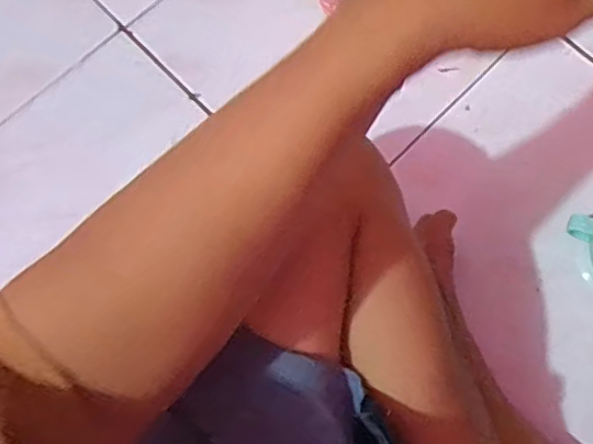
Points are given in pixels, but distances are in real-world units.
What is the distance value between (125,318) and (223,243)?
0.049 metres

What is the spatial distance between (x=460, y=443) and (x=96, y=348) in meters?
0.238

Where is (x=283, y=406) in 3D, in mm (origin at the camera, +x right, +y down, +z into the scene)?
(-2, 101, 393)

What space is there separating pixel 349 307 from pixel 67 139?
1.473 ft

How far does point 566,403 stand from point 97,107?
21.35 inches

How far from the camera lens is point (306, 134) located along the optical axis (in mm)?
278

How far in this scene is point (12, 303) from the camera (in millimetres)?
314

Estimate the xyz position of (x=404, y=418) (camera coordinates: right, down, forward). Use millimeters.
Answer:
(69, 118, 408)

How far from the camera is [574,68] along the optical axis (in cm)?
58.4

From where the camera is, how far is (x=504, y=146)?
1.935 ft

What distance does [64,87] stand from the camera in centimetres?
72.4

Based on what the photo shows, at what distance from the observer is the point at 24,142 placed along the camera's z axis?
739mm

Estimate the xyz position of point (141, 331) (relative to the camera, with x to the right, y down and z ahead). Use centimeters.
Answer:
(-5.9, 4.3, 30.6)

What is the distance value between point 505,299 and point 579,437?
0.412ft

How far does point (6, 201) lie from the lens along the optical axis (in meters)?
0.766

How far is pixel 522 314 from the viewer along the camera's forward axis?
21.72 inches

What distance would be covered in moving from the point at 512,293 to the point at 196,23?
436 mm

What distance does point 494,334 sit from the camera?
0.552 metres
